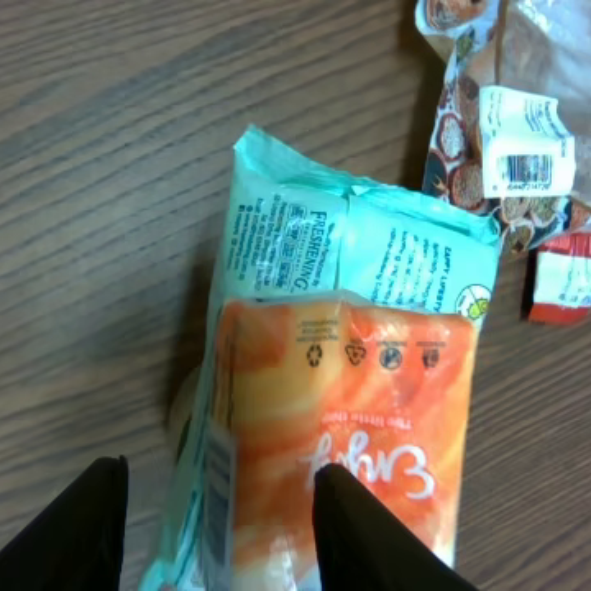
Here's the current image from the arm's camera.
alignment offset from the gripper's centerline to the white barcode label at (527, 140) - Right: 12.8cm / up: 3.7cm.
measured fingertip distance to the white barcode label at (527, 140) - 20.9cm.
